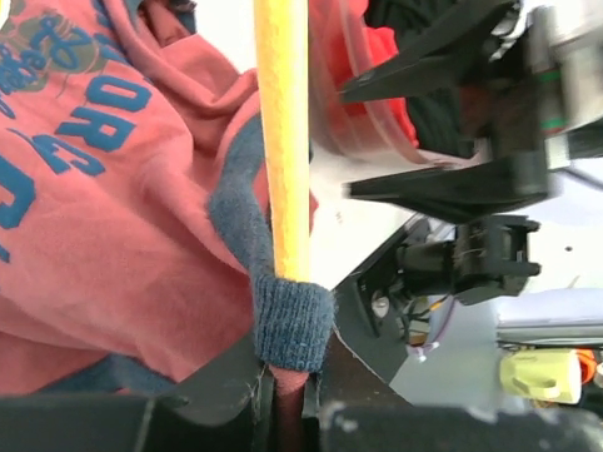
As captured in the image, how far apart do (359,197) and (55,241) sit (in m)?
0.174

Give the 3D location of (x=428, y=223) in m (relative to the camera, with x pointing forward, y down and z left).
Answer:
(0.654, -0.003, -0.170)

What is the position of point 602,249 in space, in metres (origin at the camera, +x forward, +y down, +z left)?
(0.457, 0.023, -0.288)

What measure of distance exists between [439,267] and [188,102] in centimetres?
34.6

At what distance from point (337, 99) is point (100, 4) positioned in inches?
7.77

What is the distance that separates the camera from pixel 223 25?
409 millimetres

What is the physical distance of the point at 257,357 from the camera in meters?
0.094

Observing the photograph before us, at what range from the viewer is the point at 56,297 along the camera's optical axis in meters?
0.205

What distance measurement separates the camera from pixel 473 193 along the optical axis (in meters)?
0.255

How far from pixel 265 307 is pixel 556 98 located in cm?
19.6

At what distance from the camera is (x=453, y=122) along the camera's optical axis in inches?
20.80

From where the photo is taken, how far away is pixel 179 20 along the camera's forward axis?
339 millimetres

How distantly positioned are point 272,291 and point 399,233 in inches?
20.45

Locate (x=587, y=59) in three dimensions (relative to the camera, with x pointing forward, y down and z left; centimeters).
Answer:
(18.7, -6.4, -10.9)

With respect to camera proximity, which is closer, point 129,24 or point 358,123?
point 129,24

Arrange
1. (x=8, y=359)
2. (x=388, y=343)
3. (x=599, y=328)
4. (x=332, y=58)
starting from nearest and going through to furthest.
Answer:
(x=8, y=359) → (x=332, y=58) → (x=388, y=343) → (x=599, y=328)

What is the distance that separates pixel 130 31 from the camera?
0.277 metres

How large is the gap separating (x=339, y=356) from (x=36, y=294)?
0.162 metres

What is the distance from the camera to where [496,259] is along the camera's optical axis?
47.1cm

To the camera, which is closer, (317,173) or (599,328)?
(317,173)

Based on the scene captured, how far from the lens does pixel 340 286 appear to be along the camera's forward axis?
1.587 feet

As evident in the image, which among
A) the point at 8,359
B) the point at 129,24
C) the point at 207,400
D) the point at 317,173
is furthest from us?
the point at 317,173

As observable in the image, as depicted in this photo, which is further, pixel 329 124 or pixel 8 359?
pixel 329 124
